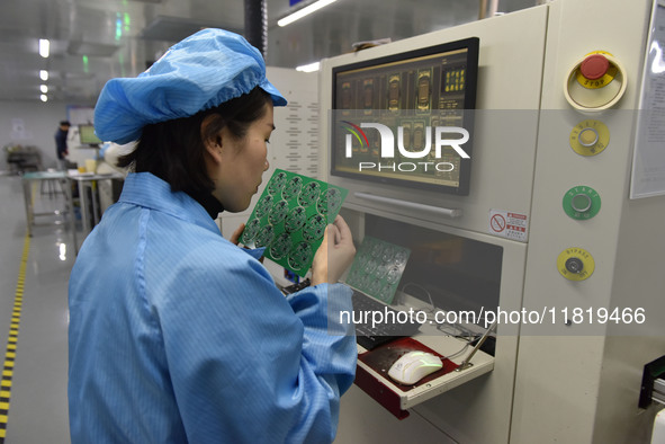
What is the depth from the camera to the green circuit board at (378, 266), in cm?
153.1
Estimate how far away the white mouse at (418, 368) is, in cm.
104.0
